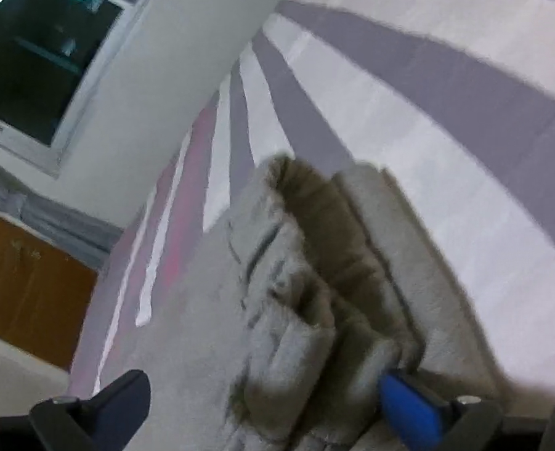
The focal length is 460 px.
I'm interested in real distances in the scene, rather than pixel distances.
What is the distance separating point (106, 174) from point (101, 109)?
32.2cm

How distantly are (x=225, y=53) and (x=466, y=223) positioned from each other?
6.312 feet

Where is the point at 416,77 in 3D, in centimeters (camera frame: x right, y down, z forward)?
(8.4, -9.2, 25.9)

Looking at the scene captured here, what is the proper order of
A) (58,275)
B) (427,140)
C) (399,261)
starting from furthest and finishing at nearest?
(58,275), (427,140), (399,261)

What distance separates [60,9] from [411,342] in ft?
7.255

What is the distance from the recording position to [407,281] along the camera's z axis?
160mm

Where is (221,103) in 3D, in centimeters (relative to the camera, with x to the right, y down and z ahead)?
(-11.2, -24.9, 89.1)

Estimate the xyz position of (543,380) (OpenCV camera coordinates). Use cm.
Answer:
(7.5, 4.1, 10.6)

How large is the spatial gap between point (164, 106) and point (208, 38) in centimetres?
37.2

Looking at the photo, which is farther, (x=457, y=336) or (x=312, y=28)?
(x=312, y=28)

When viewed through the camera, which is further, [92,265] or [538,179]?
[92,265]

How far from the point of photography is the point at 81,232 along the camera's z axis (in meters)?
2.050

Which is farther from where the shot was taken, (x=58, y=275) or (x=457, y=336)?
(x=58, y=275)

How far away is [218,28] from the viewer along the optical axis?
185.4 centimetres

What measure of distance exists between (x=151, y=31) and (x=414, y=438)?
6.755ft

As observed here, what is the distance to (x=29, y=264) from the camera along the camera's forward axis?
87.73 inches

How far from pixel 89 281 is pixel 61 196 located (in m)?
0.503

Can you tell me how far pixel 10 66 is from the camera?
1.851 m

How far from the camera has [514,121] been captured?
168 mm

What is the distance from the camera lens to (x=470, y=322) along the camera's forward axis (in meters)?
0.136

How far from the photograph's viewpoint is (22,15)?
5.735 feet

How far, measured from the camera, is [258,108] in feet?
1.851

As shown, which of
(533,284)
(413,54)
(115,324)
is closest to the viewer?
(533,284)
